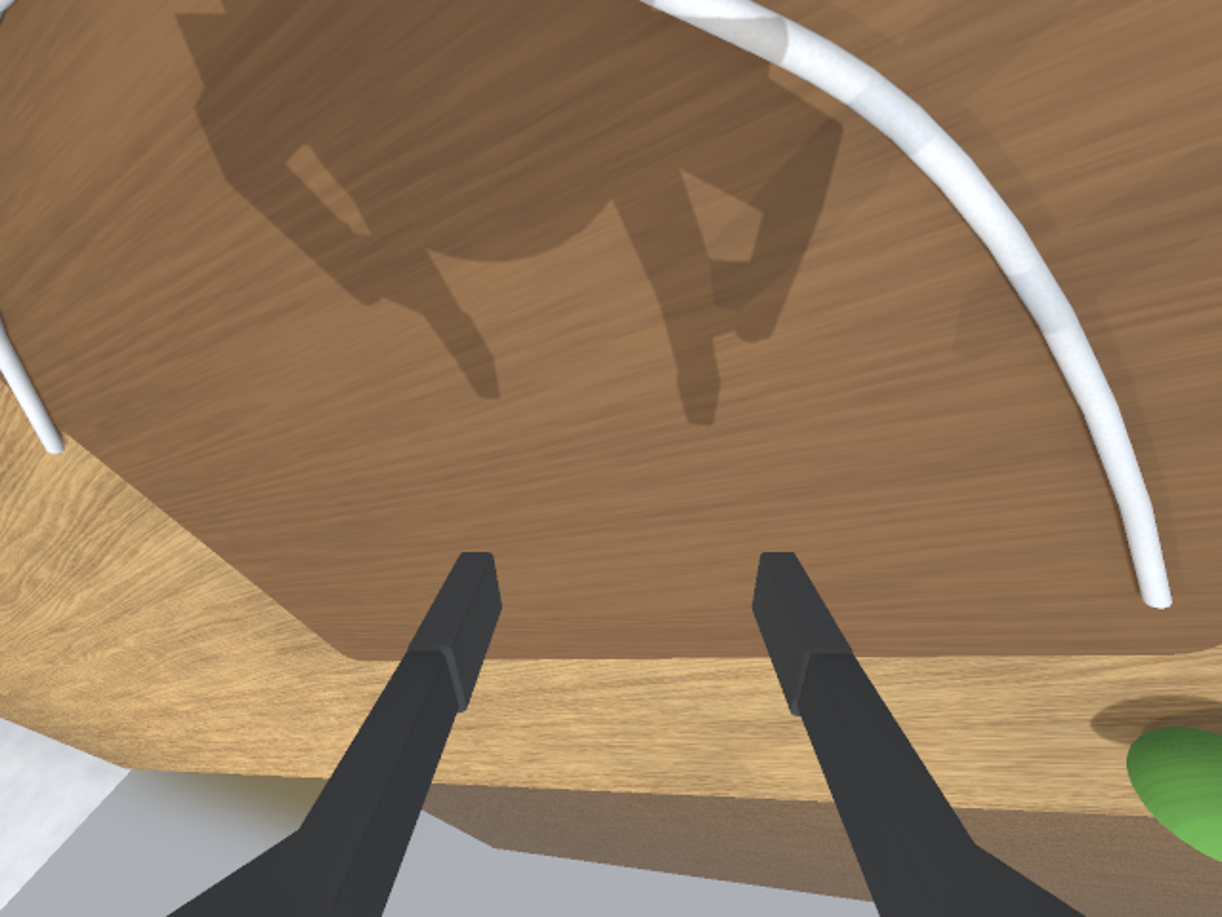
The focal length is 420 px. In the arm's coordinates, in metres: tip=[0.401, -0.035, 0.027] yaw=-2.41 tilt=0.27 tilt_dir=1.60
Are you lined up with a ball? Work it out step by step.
Ball: pixel (1180, 784)
Going straight down, the gripper lands at: (654, 441)
Offset right in the picture ~ 0.185 m
Offset up in the picture ~ -0.104 m
Picture right, in the arm's axes = (cos(yaw), sin(yaw)) = (cos(-2.41), sin(-2.41)) = (-0.744, -0.668)
Picture up, in the arm's axes = (-sin(yaw), cos(yaw)) = (0.668, -0.744)
Move = offset right * picture right + offset up * picture up = 0.185 * (-0.744, -0.668) + (-0.104) * (0.668, -0.744) = (-0.207, -0.046) m
Goal = tip + move = (0.401, -0.035) + (-0.207, -0.046) = (0.194, -0.081) m
Distance to move = sqrt((-0.207)**2 + (-0.046)**2) = 0.212 m
Lined up (within 0.02 m)? 0.212 >= 0.02, so no
